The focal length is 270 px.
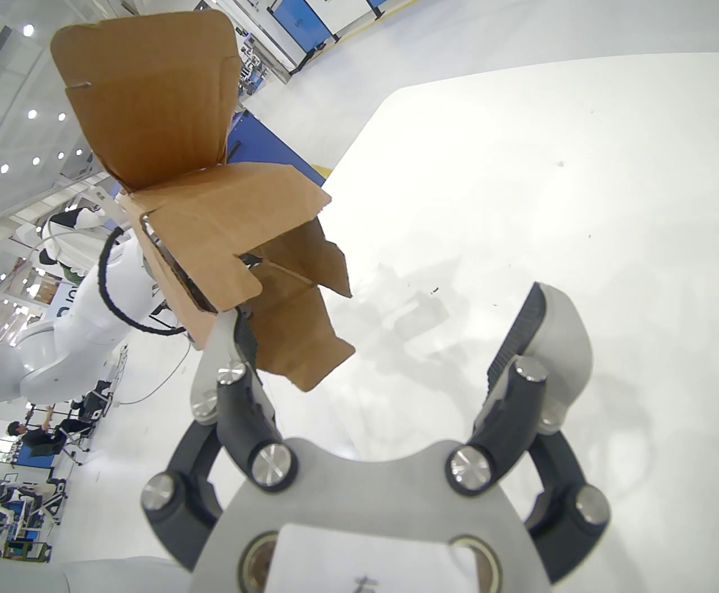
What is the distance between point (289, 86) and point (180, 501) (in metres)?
7.20

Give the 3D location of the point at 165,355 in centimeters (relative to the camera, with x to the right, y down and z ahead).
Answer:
(-235.2, 79.1, 290.2)

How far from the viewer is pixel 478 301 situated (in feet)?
1.00

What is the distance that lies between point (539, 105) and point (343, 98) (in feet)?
10.96

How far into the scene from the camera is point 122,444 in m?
2.50

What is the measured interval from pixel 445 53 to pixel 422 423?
269.2 cm

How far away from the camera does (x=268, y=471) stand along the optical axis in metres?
0.06

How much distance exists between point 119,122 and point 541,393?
0.670 ft

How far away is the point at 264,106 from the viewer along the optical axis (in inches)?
221.59

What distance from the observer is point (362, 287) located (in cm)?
43.4

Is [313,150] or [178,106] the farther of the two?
[313,150]

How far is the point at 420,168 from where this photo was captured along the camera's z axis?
470 mm

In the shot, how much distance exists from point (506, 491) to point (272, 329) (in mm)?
233

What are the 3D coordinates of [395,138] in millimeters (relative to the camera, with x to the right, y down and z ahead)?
(51, -315, 567)

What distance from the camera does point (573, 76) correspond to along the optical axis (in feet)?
1.17

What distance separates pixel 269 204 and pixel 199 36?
0.08 metres

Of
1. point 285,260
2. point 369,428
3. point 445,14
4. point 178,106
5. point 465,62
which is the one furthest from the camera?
point 445,14

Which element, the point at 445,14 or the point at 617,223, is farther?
the point at 445,14

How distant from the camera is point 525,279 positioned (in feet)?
0.93

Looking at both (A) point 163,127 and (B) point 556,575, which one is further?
(A) point 163,127

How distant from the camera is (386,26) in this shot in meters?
3.26

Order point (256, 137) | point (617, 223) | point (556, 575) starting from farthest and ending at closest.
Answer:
1. point (256, 137)
2. point (617, 223)
3. point (556, 575)

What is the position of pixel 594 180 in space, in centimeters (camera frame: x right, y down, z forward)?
(23.9, -11.4, 28.4)
